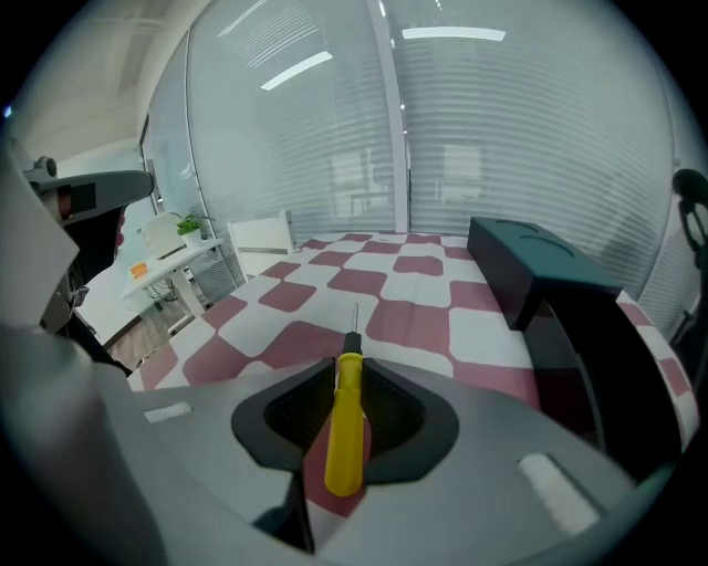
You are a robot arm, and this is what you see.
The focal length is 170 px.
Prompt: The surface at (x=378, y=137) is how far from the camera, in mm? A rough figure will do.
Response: 342 millimeters.

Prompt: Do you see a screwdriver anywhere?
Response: Yes.

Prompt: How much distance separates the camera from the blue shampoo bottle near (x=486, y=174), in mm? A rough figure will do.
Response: I don't see the blue shampoo bottle anywhere in the frame.

